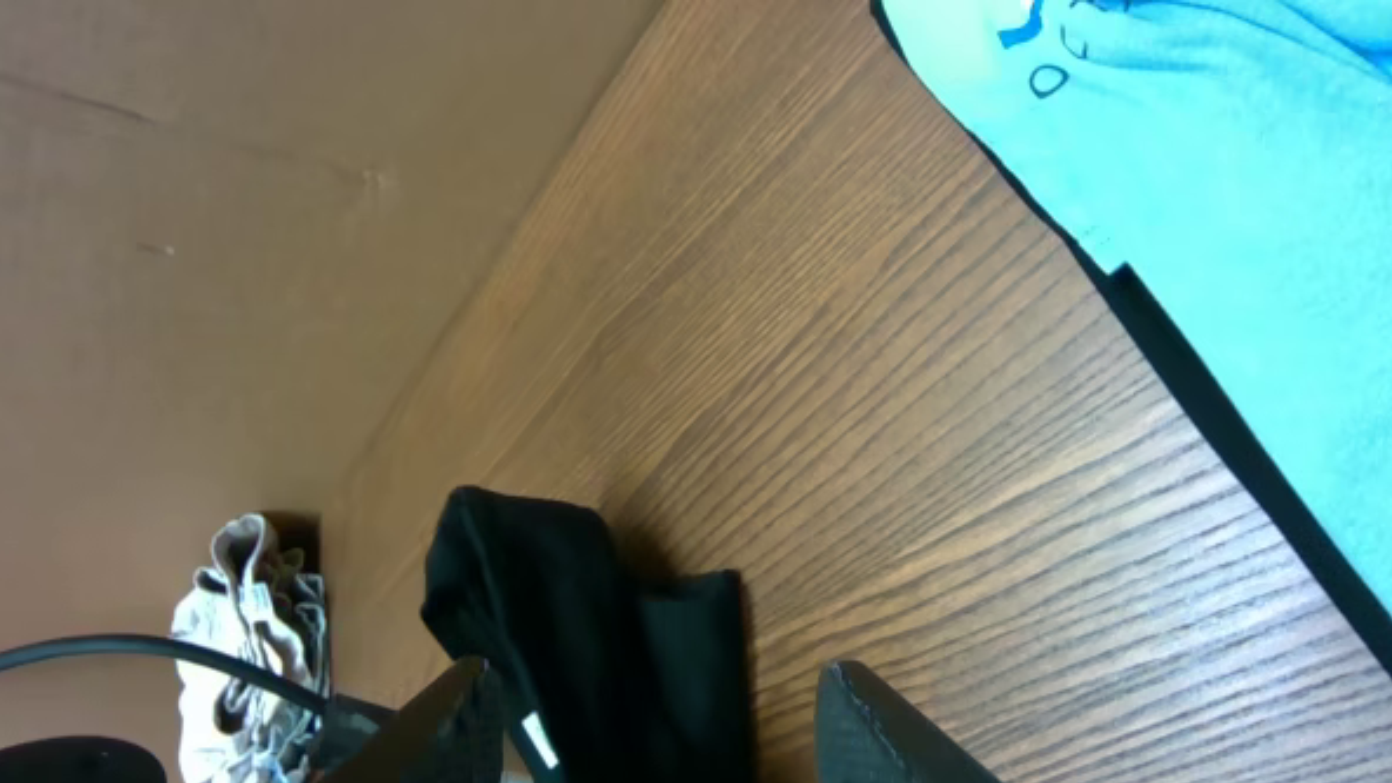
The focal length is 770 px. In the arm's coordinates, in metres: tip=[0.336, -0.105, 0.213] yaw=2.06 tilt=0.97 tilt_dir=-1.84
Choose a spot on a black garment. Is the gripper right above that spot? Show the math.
Black garment: at (619, 657)
Where the gripper would land: (1163, 613)
Gap right in the image ≈ -0.227 m
Gap up in the image ≈ -0.031 m
Image right, in the arm's axes = (cos(yaw), sin(yaw)) = (cos(2.06), sin(2.06)) = (-0.470, 0.883)
Image up, in the arm's axes = (-sin(yaw), cos(yaw)) = (-0.883, -0.470)
Move = gap right × image right + gap up × image up = -0.227 × (-0.470, 0.883) + (-0.031) × (-0.883, -0.470) = (0.134, -0.186) m
Target = tip + move = (0.336, -0.105) + (0.134, -0.186) = (0.470, -0.291) m
Length of the move = √(0.134² + (-0.186)²) = 0.229 m
Lined up (within 0.02 m)? 0.229 ≥ 0.02, so no
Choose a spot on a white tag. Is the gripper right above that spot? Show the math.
White tag: at (530, 720)
Where the gripper would land: (1163, 613)
Gap right in the image ≈ -0.234 m
Gap up in the image ≈ -0.055 m
Image right, in the arm's axes = (cos(yaw), sin(yaw)) = (cos(2.06), sin(2.06)) = (-0.470, 0.883)
Image up, in the arm's axes = (-sin(yaw), cos(yaw)) = (-0.883, -0.470)
Move = gap right × image right + gap up × image up = -0.234 × (-0.470, 0.883) + (-0.055) × (-0.883, -0.470) = (0.159, -0.181) m
Target = tip + move = (0.336, -0.105) + (0.159, -0.181) = (0.495, -0.286) m
Length of the move = √(0.159² + (-0.181)²) = 0.241 m
Lined up (within 0.02 m)? 0.241 ≥ 0.02, so no
